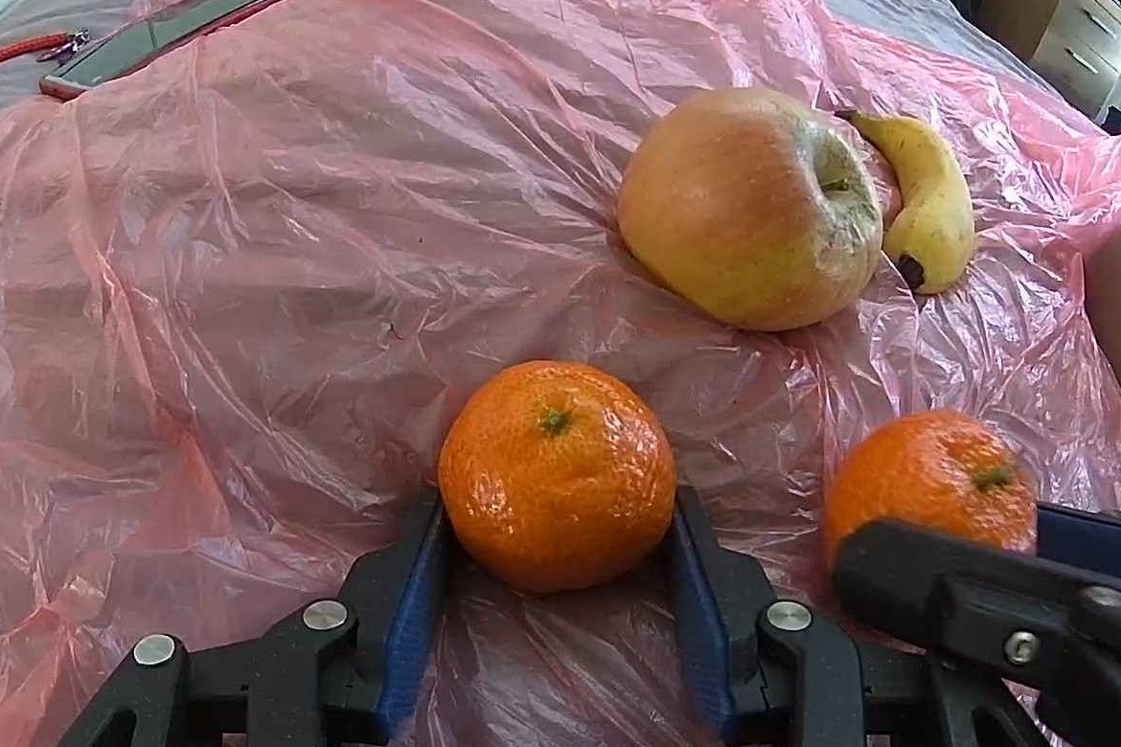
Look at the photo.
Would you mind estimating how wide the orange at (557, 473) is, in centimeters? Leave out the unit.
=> 4.1
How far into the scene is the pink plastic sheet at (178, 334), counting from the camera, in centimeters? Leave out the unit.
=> 10.9
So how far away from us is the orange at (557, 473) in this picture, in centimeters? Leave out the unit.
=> 9.5
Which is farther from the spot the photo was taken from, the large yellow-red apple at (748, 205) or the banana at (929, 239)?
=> banana
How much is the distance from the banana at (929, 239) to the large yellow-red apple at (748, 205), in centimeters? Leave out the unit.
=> 8.7
